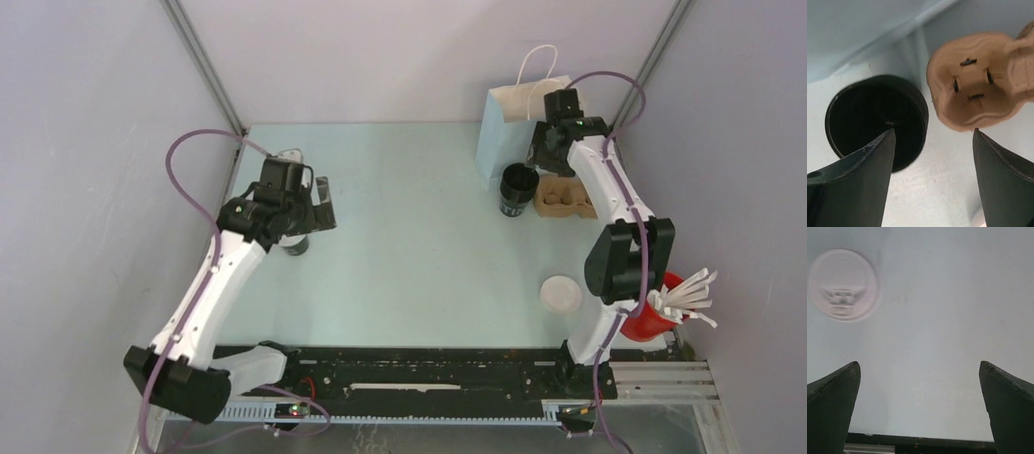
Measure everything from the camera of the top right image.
Only counting the approach direction, the black cup at (874, 116) is forward of the fingertip plane by 7.7 centimeters.
To line the gripper up with the black cup at (874, 116), it needs to move 7.5 centimeters left.
Seen from the camera, the carrier at (1027, 68) lies at a depth of 22.3 centimeters.
From the hand's current position, the carrier at (1027, 68) is to the right.
